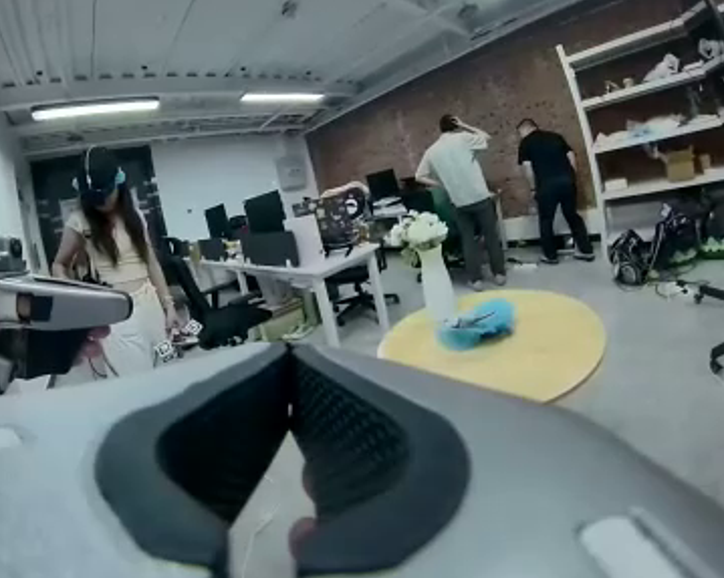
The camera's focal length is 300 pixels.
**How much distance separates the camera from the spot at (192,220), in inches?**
It's 165.6 inches away.

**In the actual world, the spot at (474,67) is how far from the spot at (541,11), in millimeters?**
It comes to 1072 millimeters.

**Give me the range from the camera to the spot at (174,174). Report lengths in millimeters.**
Around 3869 millimeters.

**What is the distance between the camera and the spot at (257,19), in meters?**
I'd estimate 1.812 meters.

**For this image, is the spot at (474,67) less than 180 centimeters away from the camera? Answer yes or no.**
no

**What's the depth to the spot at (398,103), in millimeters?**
4022 millimeters or so.

